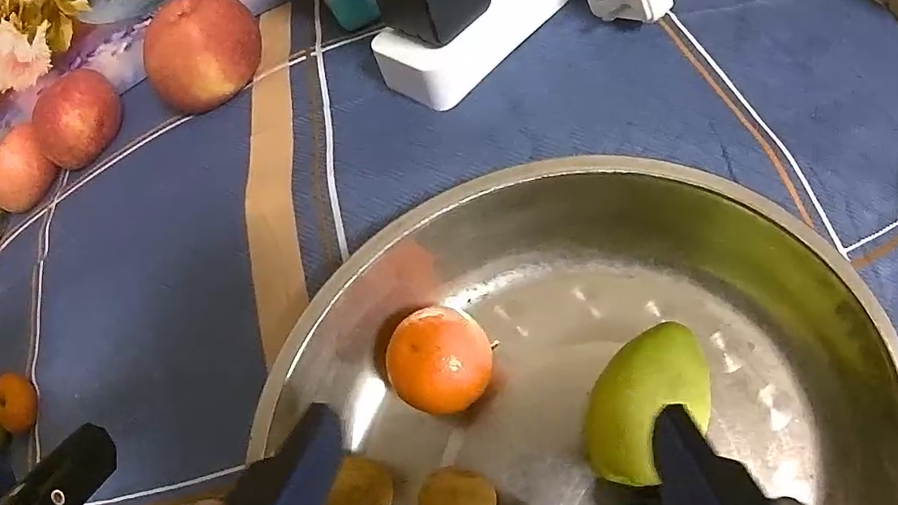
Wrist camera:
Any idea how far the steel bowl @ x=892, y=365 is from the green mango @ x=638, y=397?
~9.6 cm.

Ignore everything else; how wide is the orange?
~3.7 cm.

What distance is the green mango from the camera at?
~13.8 cm.

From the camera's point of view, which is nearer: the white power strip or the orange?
The orange.

